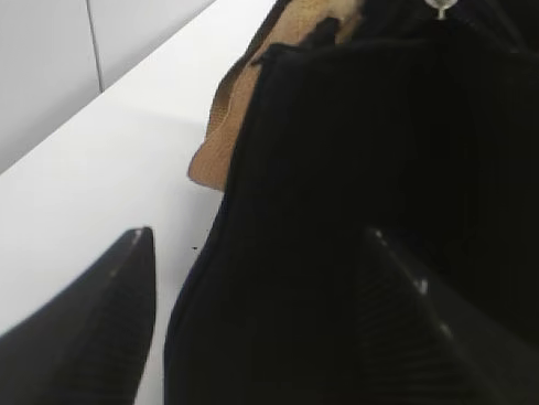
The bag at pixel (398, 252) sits 31 mm from the gripper's fingertips.
